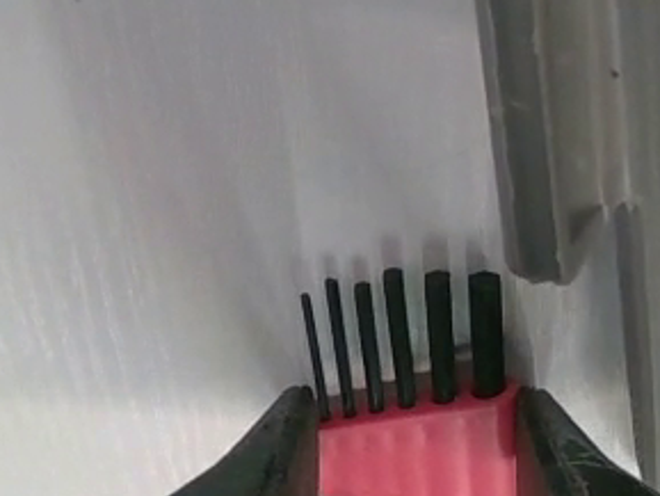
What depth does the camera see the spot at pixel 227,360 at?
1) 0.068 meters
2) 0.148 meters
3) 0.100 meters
2)

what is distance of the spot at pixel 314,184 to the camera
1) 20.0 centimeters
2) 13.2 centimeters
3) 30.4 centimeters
2)

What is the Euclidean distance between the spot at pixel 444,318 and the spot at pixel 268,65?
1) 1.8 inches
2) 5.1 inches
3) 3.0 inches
1)

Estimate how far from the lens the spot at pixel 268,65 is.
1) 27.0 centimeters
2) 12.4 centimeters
2)

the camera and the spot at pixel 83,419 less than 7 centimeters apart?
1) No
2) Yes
1)

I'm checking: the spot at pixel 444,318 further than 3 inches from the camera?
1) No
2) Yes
2)

